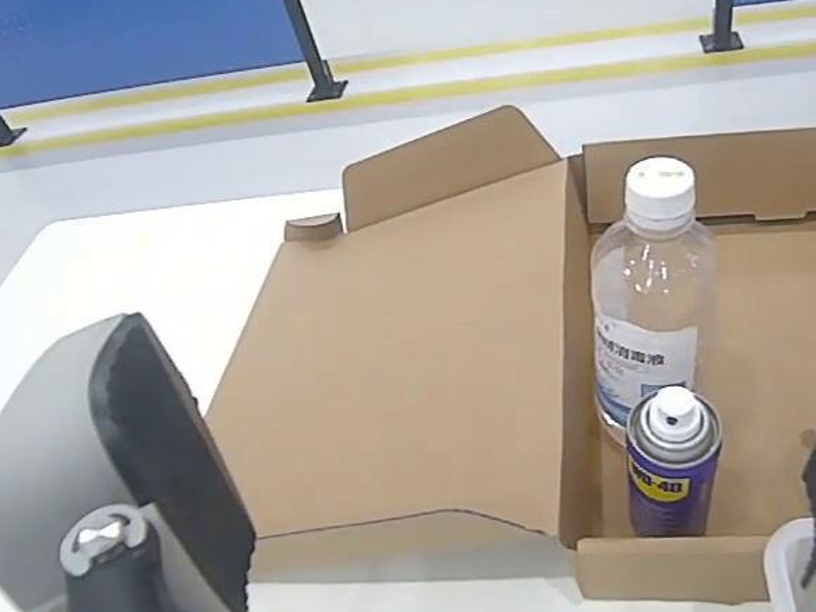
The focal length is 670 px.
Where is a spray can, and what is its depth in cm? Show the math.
Location: (675, 430)
Endpoints: (627, 461), (717, 461)
Apparent size = 717 - 627 = 90 px
True size: about 4.0 cm
Depth = focal length * true size / apparent size = 670 * 4.0 / 90 = 29.8 cm
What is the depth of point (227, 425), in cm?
46.1
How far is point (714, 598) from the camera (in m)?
0.340
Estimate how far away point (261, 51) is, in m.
2.504
